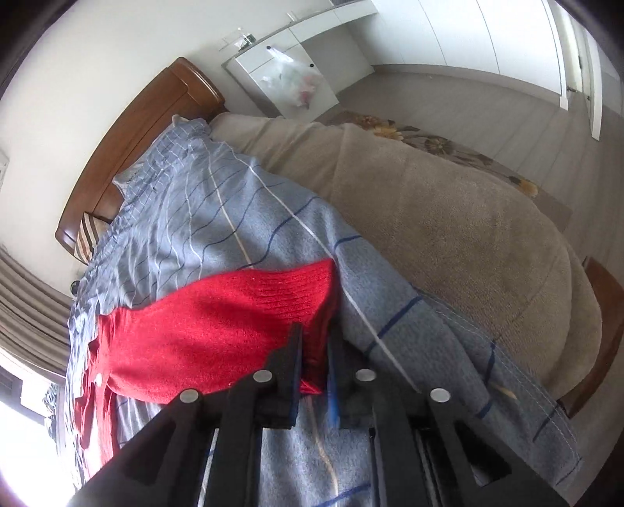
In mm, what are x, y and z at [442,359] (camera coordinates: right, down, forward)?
(48, 35, 77)

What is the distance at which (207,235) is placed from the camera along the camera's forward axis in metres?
0.221

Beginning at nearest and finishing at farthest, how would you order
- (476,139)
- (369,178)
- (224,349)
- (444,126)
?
(224,349)
(369,178)
(476,139)
(444,126)

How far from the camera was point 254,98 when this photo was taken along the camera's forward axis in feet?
4.679

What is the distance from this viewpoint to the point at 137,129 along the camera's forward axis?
1133mm

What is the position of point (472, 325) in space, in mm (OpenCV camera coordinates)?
(70, 26, 88)

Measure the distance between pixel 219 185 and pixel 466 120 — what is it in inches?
47.46

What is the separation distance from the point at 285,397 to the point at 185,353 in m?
0.122

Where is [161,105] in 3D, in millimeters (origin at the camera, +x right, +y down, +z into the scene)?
(-1090, -1149, 1128)

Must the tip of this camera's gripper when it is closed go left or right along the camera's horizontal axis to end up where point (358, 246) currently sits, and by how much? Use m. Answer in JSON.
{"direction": "right", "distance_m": 0.021}

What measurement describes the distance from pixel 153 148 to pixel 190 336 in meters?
1.624

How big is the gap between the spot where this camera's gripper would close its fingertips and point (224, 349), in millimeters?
58

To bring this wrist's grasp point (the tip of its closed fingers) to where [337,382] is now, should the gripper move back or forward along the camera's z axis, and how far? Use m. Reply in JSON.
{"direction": "back", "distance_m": 0.057}

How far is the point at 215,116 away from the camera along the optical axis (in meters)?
1.360

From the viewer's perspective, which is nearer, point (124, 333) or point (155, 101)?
point (124, 333)

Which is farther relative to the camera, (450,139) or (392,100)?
(392,100)

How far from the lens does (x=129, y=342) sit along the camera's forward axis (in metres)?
0.236

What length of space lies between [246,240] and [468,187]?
0.167m

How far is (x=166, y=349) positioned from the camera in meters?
0.168

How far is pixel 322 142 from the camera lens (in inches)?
10.71

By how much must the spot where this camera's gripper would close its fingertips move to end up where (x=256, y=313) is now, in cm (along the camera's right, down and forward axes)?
(-3.5, -1.0, 0.3)

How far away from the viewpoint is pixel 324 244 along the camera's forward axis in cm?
13.4

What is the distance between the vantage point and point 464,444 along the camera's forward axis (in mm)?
44

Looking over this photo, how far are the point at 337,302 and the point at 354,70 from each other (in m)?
2.488

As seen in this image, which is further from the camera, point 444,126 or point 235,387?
point 444,126

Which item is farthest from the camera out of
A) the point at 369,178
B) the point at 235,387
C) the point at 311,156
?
the point at 311,156
